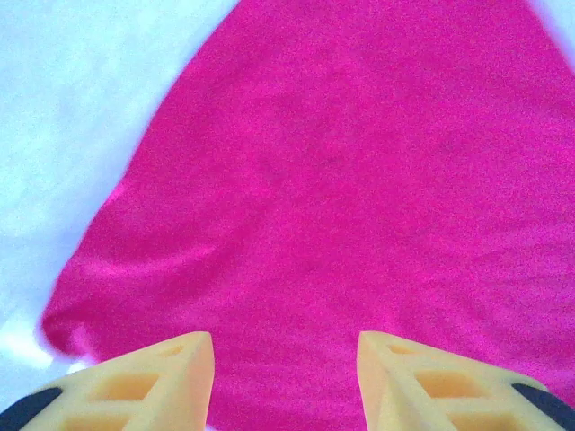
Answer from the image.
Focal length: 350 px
(1) How much distance separates the camera from the red cloth at pixel x=341, y=197? (in meters)
Solution: 0.283
(2) Which has more distance from the camera: the spot at x=34, y=126 or the spot at x=540, y=191?
Solution: spot at x=540, y=191
(3) How far away from the viewer does the spot at x=24, y=368 sit? (in meters)
Solution: 0.227
(4) which is nearer, the spot at x=432, y=22 or the spot at x=65, y=315
Solution: spot at x=65, y=315
(5) How far back from the lens is the spot at x=298, y=321? (in meters)
Solution: 0.281
(6) Tell me how far into the scene the spot at x=247, y=353 sits, measured from the camera. (in meters)
Solution: 0.270
(7) what is distance between the red cloth at pixel x=341, y=197 and the spot at x=432, y=22
(in meters)
Solution: 0.167
